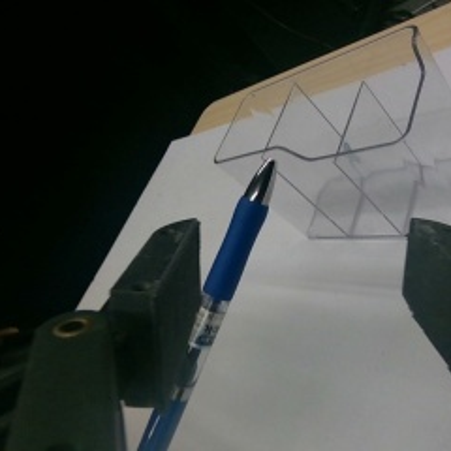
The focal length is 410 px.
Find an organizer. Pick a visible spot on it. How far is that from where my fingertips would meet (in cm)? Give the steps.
Where the fingertips would meet: at (298, 248), depth: about 11.2 cm
Organizer: at (320, 115), depth: about 25.8 cm
Forward = object depth - fingertip depth = 25.8 - 11.2 = 14.6 cm
Right of the fingertips: about 2.5 cm
Down from the fingertips: about -7.6 cm
Distance = sqrt(forward^2 + right^2 + down^2) = sqrt(14.6^2 + 2.5^2 + (-7.6)^2) = 16.6 cm
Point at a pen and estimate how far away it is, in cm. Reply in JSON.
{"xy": [250, 209], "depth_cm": 14.5}
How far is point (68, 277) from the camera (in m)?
1.126
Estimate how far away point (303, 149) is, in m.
0.253
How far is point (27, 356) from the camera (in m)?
0.180
